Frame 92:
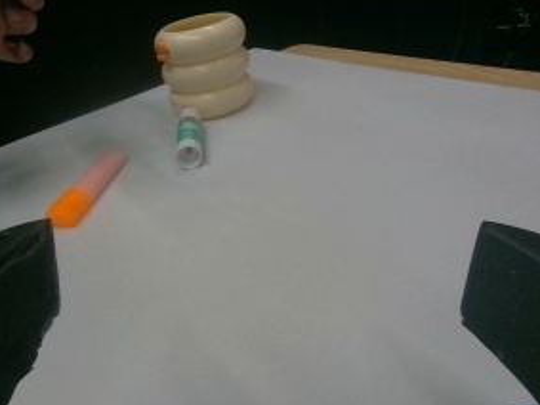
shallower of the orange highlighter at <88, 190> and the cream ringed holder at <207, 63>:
the orange highlighter
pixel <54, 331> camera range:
9.3 in
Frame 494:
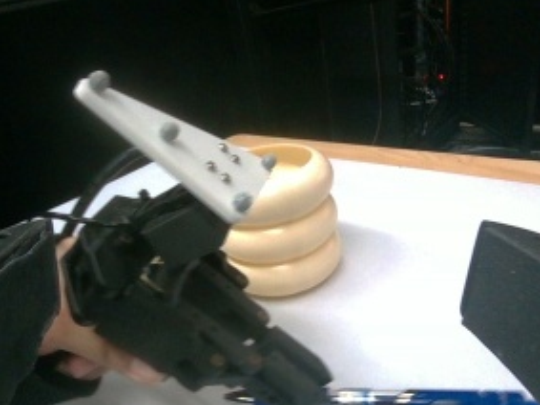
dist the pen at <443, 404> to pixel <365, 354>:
2.8 in
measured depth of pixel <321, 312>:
12.2 in
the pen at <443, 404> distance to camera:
7.9 in
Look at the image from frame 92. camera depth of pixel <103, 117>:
21.3 in
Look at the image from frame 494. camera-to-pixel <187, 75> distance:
47.5 in
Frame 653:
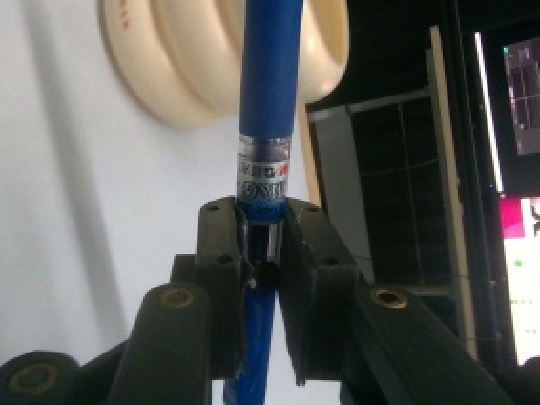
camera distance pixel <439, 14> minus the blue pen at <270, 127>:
42.4 in
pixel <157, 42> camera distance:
7.3 in
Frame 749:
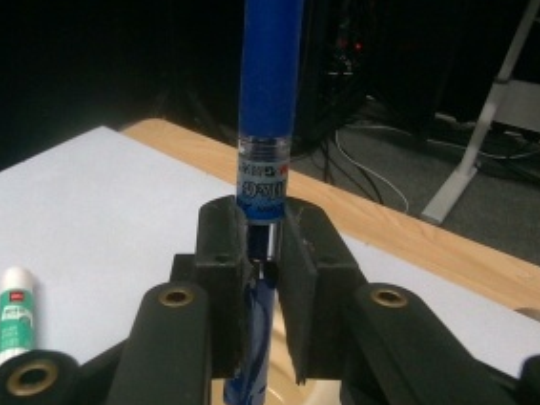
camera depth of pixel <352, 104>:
80.1 in
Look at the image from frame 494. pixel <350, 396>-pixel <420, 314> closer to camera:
pixel <350, 396>
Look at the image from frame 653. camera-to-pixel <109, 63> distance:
7.8 in
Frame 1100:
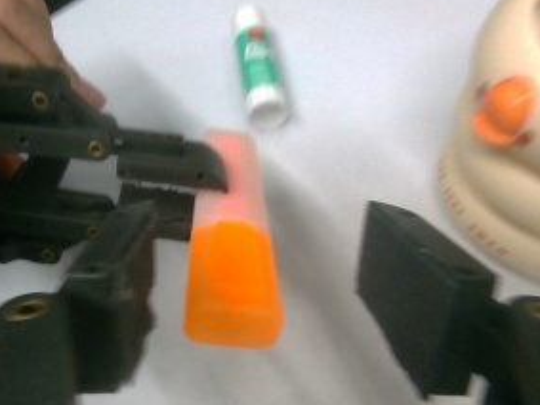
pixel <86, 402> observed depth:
7.7 in
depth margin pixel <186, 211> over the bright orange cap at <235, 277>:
1.7 in
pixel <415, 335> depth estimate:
3.3 in
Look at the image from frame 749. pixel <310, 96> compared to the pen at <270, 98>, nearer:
the pen at <270, 98>
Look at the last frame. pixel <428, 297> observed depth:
3.1 in
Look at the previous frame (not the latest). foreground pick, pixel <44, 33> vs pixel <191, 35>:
pixel <44, 33>
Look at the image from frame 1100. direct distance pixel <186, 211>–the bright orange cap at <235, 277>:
2.1 in
